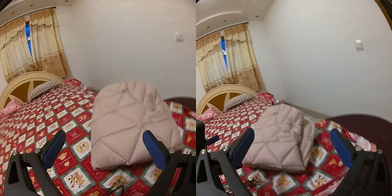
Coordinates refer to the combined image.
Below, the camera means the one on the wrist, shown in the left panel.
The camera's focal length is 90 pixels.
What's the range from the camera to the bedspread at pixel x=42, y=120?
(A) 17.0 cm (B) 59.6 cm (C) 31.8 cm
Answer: B
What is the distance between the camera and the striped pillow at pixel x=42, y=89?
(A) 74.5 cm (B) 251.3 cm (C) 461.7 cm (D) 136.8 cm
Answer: D
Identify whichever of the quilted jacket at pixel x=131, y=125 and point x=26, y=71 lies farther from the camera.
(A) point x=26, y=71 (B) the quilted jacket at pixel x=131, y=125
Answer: A
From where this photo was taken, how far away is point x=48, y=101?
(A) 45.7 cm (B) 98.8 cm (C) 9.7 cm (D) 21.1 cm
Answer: B
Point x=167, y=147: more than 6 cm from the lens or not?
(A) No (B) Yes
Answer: B
